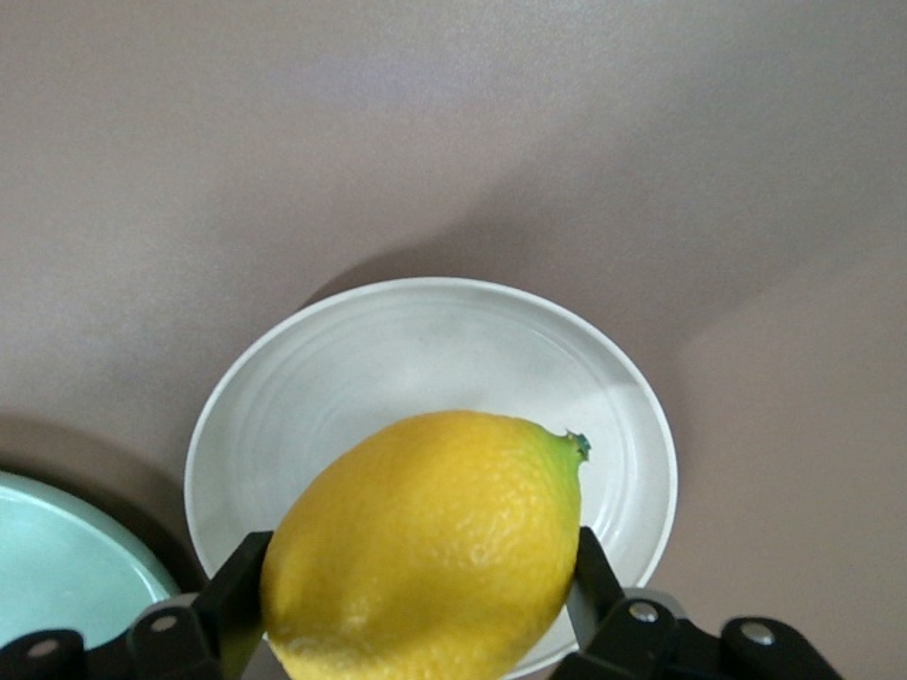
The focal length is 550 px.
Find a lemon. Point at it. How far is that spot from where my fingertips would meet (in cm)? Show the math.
Where the fingertips would meet: at (420, 541), depth ≈ 16.4 cm
Lemon: at (420, 563), depth ≈ 11.3 cm
Ahead = object depth - fingertip depth = 11.3 - 16.4 = -5.1 cm
Right of the fingertips ≈ 0.3 cm
Down from the fingertips ≈ -1.4 cm
Total distance = √(ahead² + right² + down²) = √((-5.1)² + 0.3² + (-1.4)²) = 5.3 cm
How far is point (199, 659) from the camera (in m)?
0.091
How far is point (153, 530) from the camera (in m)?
0.255
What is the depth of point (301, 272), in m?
0.215
